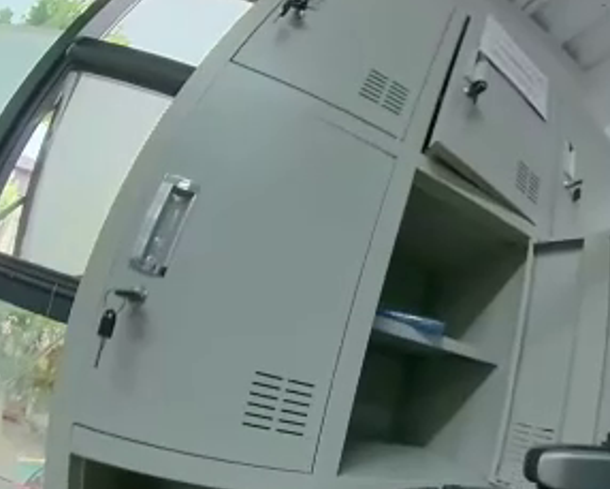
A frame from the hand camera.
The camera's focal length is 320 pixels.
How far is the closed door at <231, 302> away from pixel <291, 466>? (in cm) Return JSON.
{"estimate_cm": 19.3}
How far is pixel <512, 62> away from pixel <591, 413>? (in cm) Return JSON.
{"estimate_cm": 69.7}
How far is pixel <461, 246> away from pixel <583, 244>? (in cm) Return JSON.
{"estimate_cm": 25.2}
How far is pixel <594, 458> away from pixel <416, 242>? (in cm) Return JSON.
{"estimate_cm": 59.5}
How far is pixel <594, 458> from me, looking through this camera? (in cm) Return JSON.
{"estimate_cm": 10.6}
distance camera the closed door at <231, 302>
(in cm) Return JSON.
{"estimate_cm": 36.7}
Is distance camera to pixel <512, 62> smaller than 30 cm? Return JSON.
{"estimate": false}
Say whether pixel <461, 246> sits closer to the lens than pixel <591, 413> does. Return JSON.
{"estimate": false}
